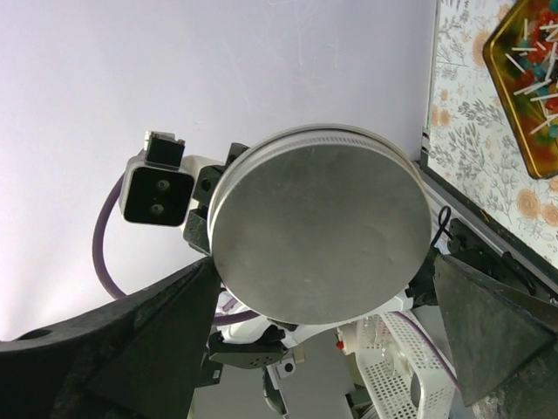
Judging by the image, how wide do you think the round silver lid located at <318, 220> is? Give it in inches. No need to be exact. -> Roughly 3 inches.
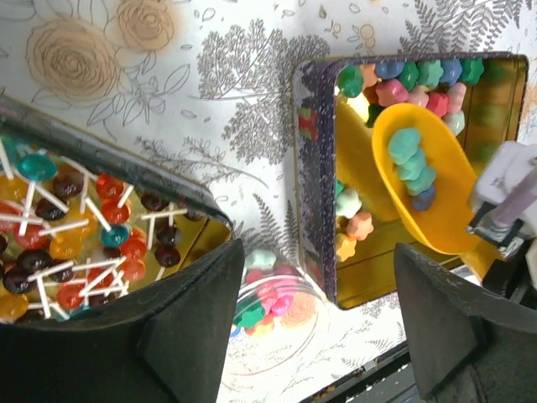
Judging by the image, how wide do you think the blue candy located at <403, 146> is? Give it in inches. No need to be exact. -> Roughly 1 inch.
